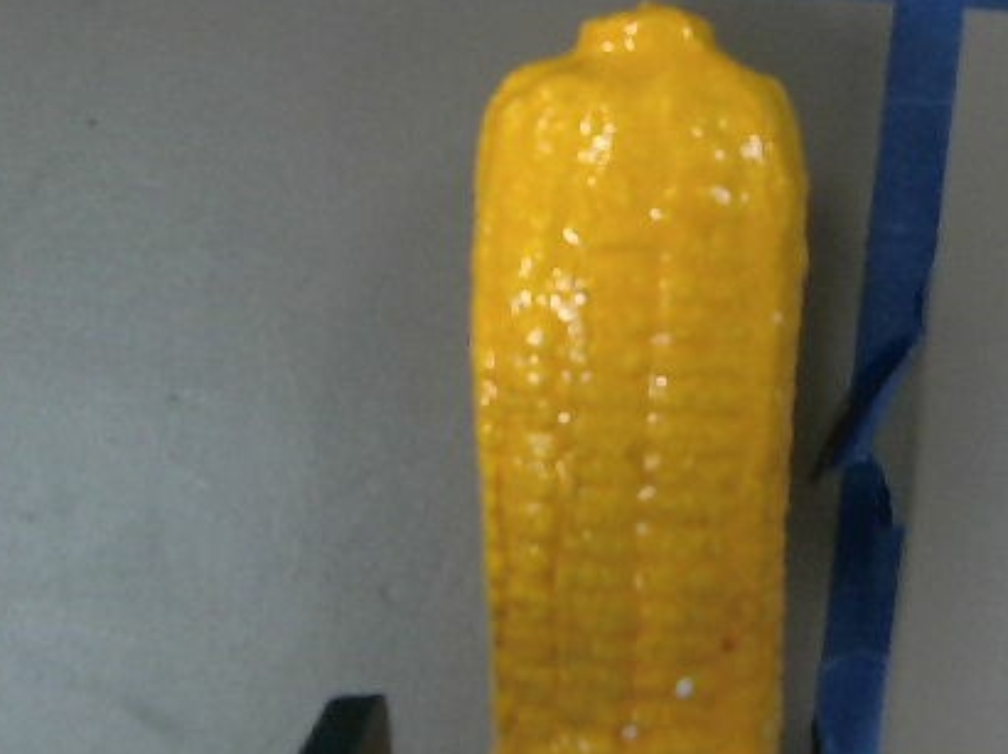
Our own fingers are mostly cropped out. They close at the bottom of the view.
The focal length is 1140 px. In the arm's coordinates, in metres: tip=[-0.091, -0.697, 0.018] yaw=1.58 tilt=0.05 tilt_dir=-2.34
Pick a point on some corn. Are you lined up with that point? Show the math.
Corn: pixel (640, 246)
Spot straight below the gripper: (728, 726)
Gap right in the picture ≈ -0.009 m
Gap up in the picture ≈ 0.068 m
Picture right, in the arm's axes = (cos(yaw), sin(yaw)) = (cos(1.58), sin(1.58)) = (-0.009, 1.000)
Picture up, in the arm's axes = (-sin(yaw), cos(yaw)) = (-1.000, -0.009)
Move = gap right × picture right + gap up × picture up = -0.009 × (-0.009, 1.000) + 0.068 × (-1.000, -0.009) = (-0.068, -0.010) m
Target = tip + move = (-0.091, -0.697) + (-0.068, -0.010) = (-0.159, -0.707) m
Distance to move = √((-0.068)² + (-0.010)²) = 0.069 m
Lined up (within 0.02 m)? 0.069 ≥ 0.02, so no
